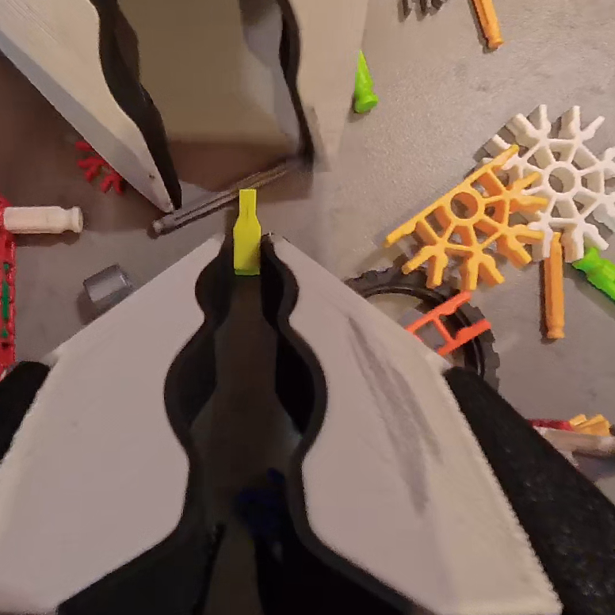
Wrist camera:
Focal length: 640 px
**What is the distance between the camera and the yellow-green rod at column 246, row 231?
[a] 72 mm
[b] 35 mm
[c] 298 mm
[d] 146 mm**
d

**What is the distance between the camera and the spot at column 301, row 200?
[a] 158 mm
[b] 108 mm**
a

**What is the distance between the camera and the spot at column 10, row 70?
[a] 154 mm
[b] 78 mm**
a

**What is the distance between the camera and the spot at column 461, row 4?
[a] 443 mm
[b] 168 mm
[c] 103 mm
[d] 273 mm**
b

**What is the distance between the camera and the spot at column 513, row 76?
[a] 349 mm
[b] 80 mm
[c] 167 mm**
c

